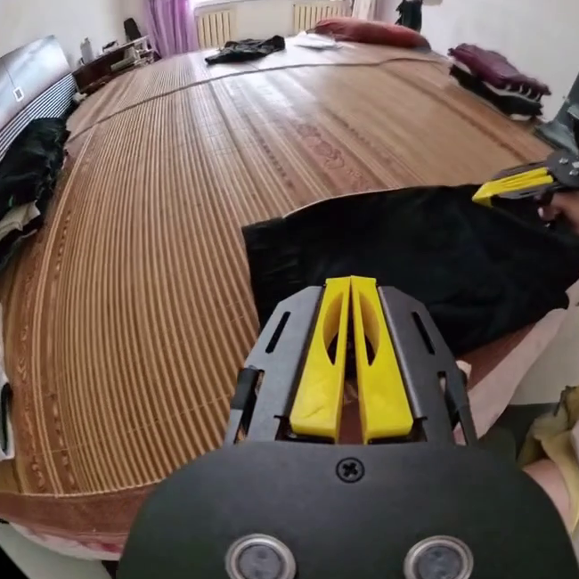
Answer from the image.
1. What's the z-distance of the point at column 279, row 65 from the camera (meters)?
Close to 1.022 meters.
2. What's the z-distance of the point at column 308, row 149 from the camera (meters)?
Close to 0.613 meters.
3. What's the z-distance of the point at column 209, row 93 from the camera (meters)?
Close to 0.863 meters.
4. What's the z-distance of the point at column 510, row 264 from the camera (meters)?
Close to 0.386 meters.
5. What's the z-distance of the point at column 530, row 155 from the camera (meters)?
Close to 0.593 meters.
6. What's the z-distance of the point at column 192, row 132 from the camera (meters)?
Close to 0.698 meters.
